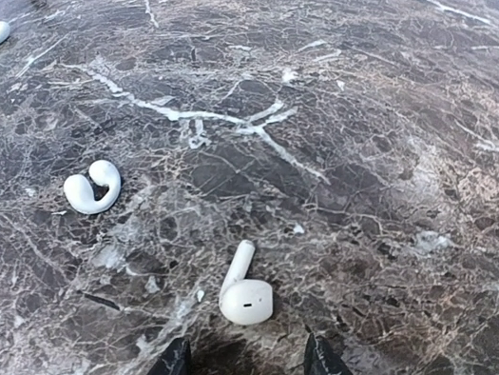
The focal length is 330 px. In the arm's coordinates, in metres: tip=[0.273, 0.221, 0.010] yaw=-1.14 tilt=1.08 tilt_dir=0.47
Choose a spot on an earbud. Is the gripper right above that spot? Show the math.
Earbud: at (246, 300)
Where the gripper would land: (249, 355)
Error right in the picture: about -0.001 m
Error up in the picture: about 0.016 m
Picture right, in the arm's axes = (cos(yaw), sin(yaw)) = (cos(-1.14), sin(-1.14)) = (0.418, -0.909)
Picture up, in the arm's axes = (-sin(yaw), cos(yaw)) = (0.909, 0.418)
Move = error right * picture right + error up * picture up = -0.001 * (0.418, -0.909) + 0.016 * (0.909, 0.418) = (0.014, 0.008) m
Target = tip + move = (0.273, 0.221) + (0.014, 0.008) = (0.287, 0.229) m
Distance to move = sqrt(0.014^2 + 0.008^2) = 0.016 m
Lined up (within 0.02 m)? 0.016 < 0.02, so yes
